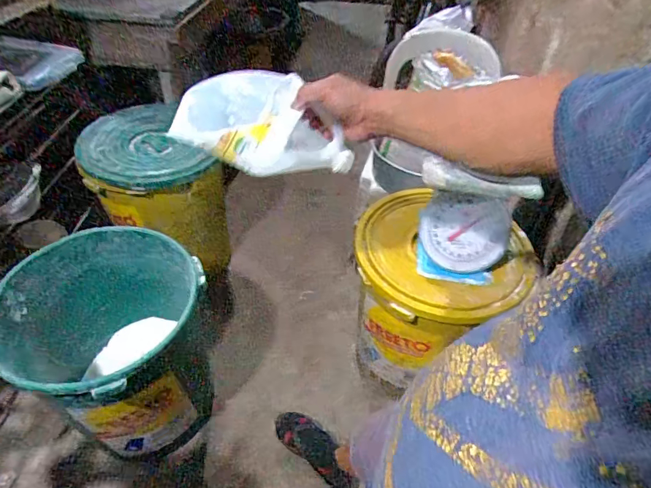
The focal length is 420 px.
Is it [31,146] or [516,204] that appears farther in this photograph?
[31,146]

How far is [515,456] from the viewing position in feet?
0.751

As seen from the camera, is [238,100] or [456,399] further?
[238,100]

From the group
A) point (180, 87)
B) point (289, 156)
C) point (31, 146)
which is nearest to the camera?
point (289, 156)

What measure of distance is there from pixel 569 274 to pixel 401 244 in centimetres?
88.3

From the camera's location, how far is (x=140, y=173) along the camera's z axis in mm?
1272

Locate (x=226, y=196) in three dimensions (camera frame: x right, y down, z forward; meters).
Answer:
(-0.361, -0.173, 1.536)

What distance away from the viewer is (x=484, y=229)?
0.991 m

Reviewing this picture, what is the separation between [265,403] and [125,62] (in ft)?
3.742

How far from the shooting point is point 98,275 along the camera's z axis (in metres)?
1.120

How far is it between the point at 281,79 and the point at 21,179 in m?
1.001

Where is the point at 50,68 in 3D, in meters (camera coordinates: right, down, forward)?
(-0.800, -0.509, 1.228)

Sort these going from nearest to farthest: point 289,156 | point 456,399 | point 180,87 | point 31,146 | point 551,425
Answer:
1. point 551,425
2. point 456,399
3. point 289,156
4. point 31,146
5. point 180,87

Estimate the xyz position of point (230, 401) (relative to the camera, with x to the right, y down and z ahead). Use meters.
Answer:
(-0.297, 0.493, 1.323)

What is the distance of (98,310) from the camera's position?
1.162 meters

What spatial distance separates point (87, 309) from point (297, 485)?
0.764 m

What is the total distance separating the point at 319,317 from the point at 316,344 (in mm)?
122

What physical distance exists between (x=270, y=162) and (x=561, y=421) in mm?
461

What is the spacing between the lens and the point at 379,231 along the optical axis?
114.7 centimetres

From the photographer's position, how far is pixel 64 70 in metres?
1.272

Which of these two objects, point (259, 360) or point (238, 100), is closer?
point (238, 100)

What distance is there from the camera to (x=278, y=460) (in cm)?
124.5

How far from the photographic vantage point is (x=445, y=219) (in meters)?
0.989
